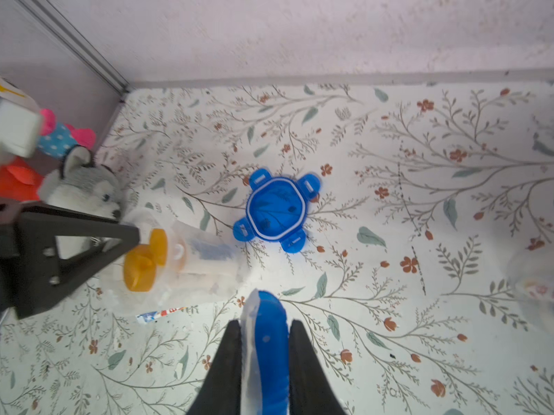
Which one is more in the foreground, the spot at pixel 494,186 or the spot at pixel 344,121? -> spot at pixel 494,186
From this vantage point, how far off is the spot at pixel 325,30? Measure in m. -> 0.340
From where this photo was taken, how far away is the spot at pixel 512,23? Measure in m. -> 0.278
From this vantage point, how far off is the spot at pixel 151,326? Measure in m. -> 0.318
